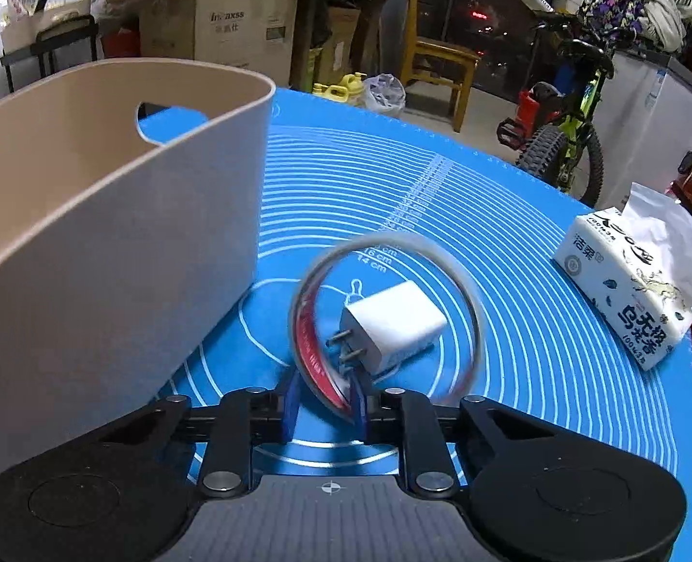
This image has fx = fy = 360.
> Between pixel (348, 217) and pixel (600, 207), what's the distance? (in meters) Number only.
1.299
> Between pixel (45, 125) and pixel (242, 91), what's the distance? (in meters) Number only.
0.175
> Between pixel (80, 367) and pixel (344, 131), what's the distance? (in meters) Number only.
0.385
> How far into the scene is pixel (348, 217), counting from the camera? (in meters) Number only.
0.286
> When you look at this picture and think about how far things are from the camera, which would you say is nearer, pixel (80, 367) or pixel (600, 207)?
pixel (80, 367)
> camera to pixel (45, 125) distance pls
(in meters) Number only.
0.182
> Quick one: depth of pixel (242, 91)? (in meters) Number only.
0.159
